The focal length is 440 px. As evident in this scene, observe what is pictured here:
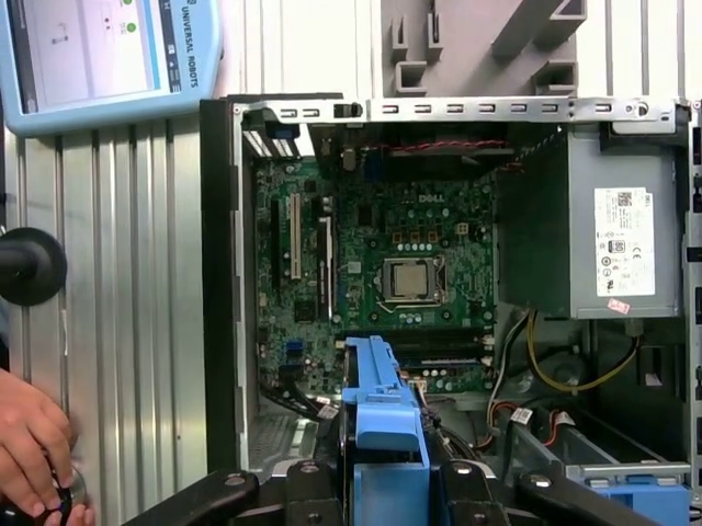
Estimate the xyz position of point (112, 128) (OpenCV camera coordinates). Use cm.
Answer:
(-25.5, -14.9, 45.9)

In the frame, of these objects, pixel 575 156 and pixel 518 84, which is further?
pixel 518 84

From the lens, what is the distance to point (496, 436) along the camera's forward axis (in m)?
0.42

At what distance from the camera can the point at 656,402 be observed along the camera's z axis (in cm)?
33.7

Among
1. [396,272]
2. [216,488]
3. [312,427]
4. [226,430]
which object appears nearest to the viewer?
[216,488]

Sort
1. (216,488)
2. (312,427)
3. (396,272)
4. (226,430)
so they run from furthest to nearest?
(396,272) > (312,427) > (226,430) > (216,488)

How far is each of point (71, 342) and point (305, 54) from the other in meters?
0.40

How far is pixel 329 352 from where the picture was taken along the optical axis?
446 millimetres

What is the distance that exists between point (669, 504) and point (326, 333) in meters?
0.30

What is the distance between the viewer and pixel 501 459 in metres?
0.40

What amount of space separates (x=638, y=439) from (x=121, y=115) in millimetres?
565

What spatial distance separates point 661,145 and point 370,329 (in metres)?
0.29

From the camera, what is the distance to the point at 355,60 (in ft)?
1.51

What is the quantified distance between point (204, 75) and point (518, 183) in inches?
12.55

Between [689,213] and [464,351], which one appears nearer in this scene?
[689,213]

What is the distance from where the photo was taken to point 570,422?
1.278 feet

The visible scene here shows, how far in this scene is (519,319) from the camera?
457mm

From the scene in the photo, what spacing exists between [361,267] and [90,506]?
0.39 meters

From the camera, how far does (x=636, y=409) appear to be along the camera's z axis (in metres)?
0.36

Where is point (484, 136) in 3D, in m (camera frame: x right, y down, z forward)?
(0.095, -0.094, 0.309)

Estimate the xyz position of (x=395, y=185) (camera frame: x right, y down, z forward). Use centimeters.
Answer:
(4.6, -8.5, 44.9)

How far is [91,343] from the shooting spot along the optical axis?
46.4 cm

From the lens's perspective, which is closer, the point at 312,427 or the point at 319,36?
the point at 312,427
